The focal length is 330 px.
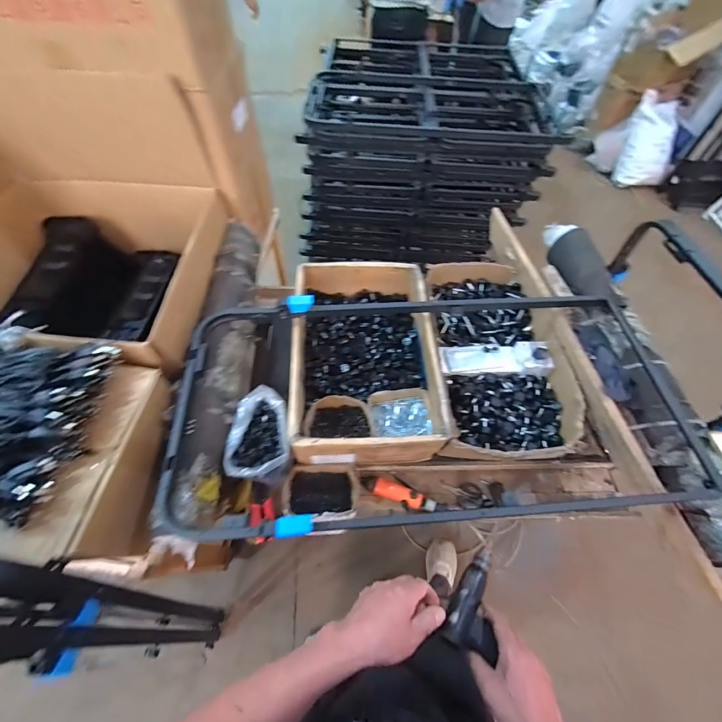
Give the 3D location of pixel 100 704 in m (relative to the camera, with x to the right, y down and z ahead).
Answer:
(-0.882, 1.163, 1.110)

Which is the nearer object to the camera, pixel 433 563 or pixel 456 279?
pixel 456 279

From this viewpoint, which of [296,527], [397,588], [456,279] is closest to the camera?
[397,588]

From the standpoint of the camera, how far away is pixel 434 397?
77.2 cm

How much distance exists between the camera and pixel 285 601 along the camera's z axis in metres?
1.240

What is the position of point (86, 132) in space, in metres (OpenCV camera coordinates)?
(-0.839, -0.697, 1.001)

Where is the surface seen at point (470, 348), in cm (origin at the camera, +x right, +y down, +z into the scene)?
(30.9, -3.5, 92.8)

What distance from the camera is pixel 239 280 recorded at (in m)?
0.891

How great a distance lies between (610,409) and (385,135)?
1.311 meters

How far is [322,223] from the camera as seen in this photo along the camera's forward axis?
173.1 cm

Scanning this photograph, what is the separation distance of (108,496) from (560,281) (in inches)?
48.88

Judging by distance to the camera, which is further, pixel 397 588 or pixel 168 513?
pixel 168 513

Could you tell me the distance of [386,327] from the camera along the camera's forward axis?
977 millimetres

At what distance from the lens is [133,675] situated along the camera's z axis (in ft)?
3.741

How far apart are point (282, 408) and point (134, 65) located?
931mm

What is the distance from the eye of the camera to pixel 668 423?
70.6cm

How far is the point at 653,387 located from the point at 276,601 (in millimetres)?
1395

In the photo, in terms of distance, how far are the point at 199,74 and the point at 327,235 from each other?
3.658 ft

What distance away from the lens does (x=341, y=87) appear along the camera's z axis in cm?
153.1

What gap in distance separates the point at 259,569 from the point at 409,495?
86.2cm

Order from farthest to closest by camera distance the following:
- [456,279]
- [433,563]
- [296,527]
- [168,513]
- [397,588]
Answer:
1. [433,563]
2. [456,279]
3. [168,513]
4. [296,527]
5. [397,588]

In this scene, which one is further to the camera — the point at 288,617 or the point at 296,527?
the point at 288,617

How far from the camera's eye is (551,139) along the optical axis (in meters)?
1.338
